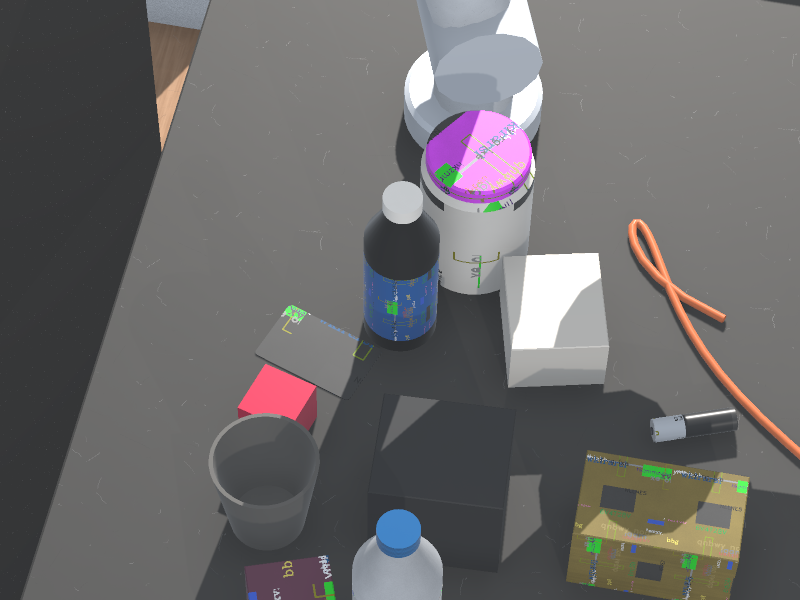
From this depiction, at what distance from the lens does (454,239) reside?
2013mm

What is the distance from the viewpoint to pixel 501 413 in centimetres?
190.1

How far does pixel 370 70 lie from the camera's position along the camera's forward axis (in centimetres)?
220.3

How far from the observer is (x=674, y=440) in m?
2.00

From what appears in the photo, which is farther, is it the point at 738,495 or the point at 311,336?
the point at 311,336

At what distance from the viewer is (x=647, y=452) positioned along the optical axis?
6.553ft

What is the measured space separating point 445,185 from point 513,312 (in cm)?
11.4

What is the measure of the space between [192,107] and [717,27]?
45.5 cm

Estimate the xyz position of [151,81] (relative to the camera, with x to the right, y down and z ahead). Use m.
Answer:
(-0.292, -0.257, 3.062)

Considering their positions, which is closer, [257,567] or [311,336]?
[257,567]

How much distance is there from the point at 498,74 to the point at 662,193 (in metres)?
0.18

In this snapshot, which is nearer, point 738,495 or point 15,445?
point 738,495

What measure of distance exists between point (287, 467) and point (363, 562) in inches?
7.67

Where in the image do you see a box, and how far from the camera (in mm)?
(553,320), 1999 mm

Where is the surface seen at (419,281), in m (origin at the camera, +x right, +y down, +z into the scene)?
(0.015, -0.014, 1.971)

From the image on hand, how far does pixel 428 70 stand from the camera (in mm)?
2159

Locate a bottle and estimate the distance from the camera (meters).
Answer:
(401, 270), 1.953 meters

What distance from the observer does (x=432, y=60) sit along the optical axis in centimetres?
205.4

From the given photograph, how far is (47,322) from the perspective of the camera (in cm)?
275.1
